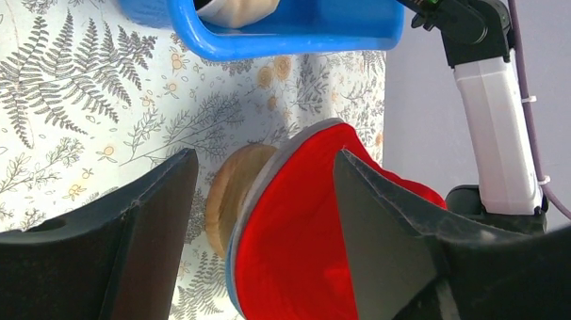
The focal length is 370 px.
Operator: Please report the distance between the fingertips and the red brim at <292, 273>. Answer in centimeters. Return JSON.
Robot: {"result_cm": 21.4}
Operator: How far is the bin at <318, 18> from my fingertips, in centimeters? Return JSON.
Robot: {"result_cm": 44.5}
